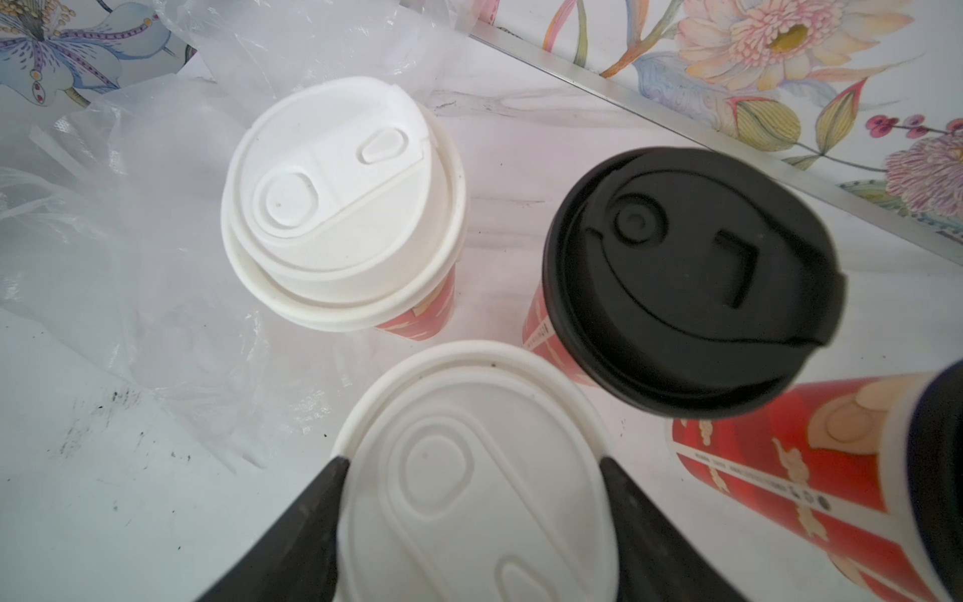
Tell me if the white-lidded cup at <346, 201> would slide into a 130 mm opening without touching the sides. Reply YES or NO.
YES
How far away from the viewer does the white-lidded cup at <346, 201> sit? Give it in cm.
10.7 cm
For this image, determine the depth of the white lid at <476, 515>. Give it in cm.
8.3 cm
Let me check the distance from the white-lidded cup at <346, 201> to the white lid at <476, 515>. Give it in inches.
3.6 in
